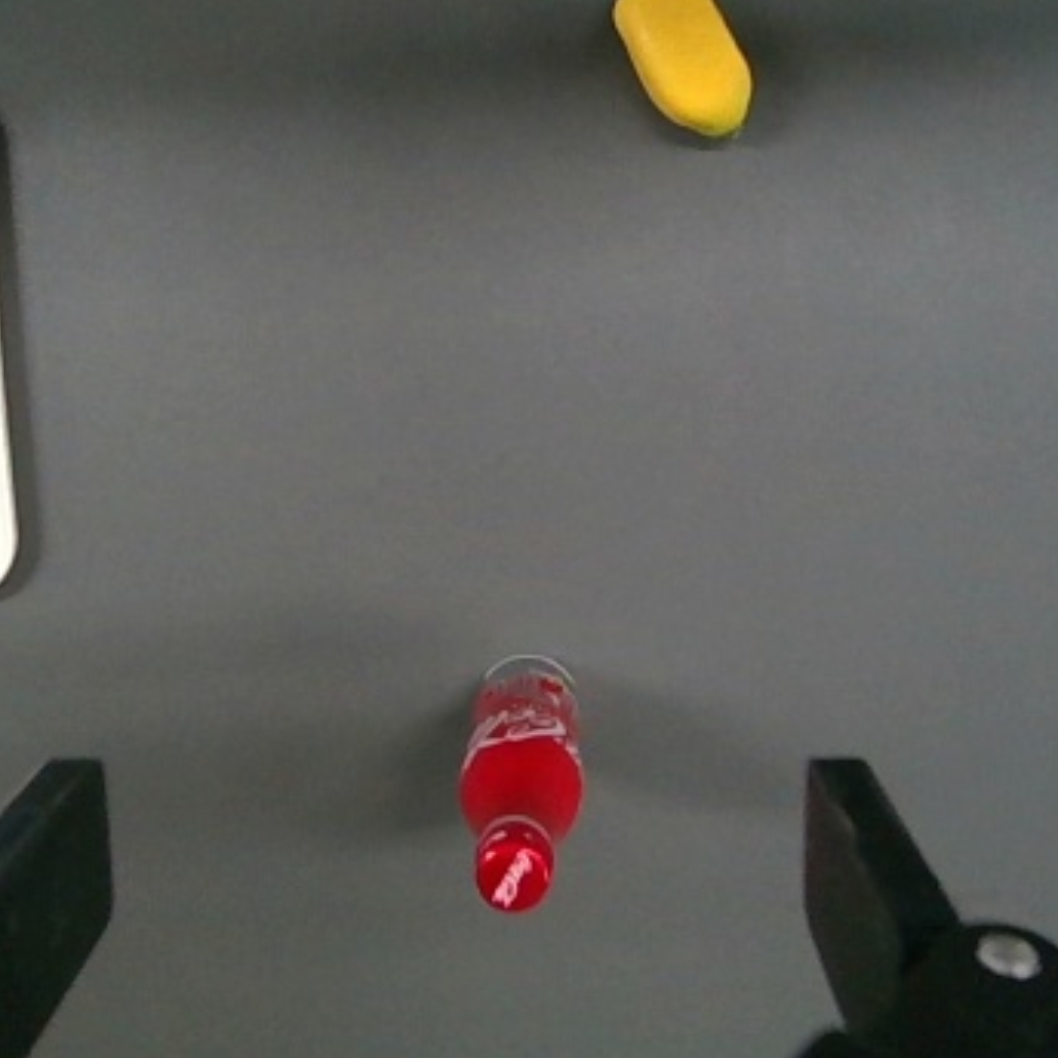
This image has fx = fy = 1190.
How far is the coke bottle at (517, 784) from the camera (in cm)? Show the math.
Actual size: about 5.1 cm
Edge pixels: (459, 784), (582, 784)
Size in pixels = 582 - 459 = 123 px
Distance = focal length * actual size / size in pixels = 1190 * 5.1 / 123 = 49.3 cm
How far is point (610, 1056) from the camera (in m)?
0.611
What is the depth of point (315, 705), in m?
0.606
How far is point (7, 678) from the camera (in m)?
0.612
